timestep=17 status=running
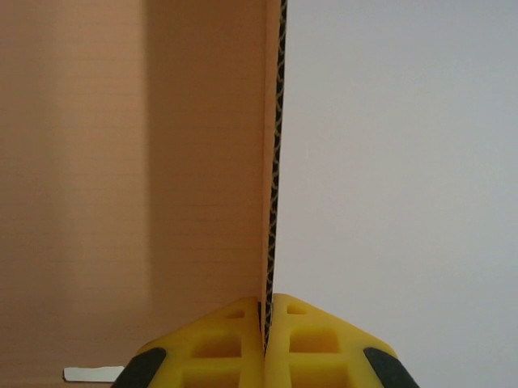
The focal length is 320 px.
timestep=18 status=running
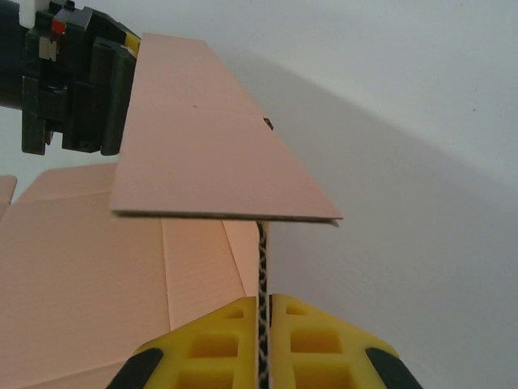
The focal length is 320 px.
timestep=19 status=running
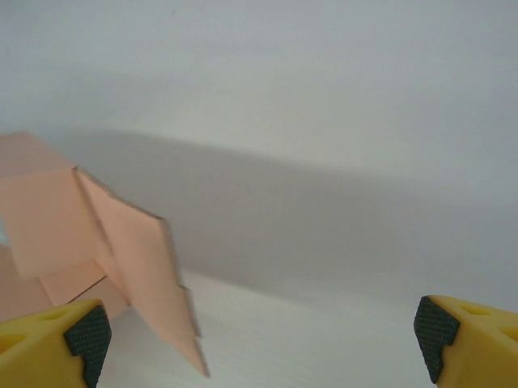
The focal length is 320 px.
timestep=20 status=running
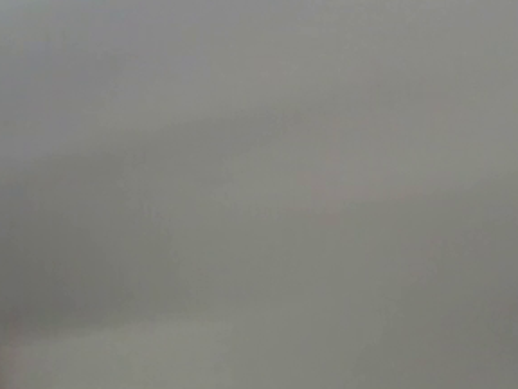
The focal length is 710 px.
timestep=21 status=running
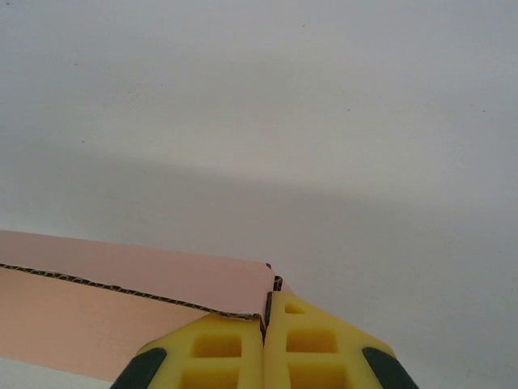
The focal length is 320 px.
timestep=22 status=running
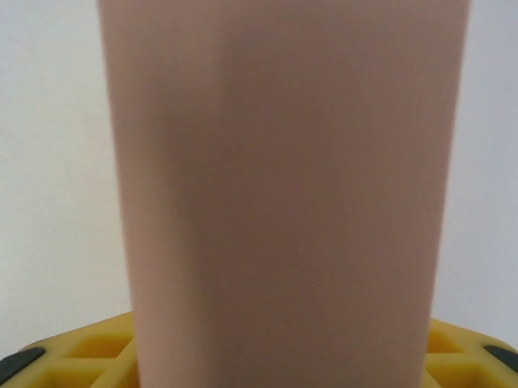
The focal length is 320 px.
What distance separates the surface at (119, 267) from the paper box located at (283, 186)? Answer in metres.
around 0.107 meters

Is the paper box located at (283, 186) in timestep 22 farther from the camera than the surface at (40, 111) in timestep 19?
no

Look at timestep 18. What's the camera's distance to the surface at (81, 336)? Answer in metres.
around 0.203 meters

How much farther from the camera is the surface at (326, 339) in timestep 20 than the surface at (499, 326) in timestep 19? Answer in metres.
0.167 meters

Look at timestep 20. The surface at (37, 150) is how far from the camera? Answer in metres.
around 0.339 meters

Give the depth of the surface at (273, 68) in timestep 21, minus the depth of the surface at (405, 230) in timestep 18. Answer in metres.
0.083 meters

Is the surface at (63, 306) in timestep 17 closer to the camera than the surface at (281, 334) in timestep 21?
no

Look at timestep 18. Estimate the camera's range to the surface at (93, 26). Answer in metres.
around 0.154 meters

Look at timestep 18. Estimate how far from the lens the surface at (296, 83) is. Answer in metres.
around 0.278 meters

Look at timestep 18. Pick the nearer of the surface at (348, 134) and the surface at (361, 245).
the surface at (361, 245)

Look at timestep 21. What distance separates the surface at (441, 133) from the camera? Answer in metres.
around 0.235 meters

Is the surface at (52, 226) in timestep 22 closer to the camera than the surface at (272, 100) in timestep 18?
yes

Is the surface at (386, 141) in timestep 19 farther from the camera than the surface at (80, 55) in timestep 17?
yes

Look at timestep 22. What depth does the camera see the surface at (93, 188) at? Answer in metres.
around 0.118 meters

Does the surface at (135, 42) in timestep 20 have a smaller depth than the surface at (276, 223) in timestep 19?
no

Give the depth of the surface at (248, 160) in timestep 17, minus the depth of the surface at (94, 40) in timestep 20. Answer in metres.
-0.255 meters

